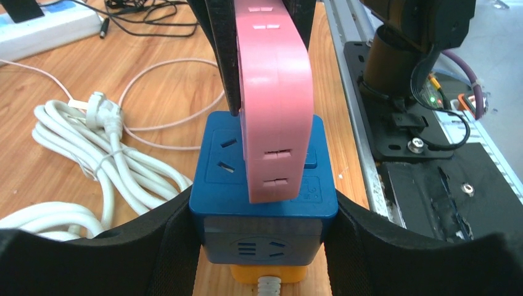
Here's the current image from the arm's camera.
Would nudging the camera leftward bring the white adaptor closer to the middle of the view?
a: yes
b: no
a
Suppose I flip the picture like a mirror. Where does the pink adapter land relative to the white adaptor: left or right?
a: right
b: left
b
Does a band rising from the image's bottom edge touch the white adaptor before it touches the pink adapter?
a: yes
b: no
b
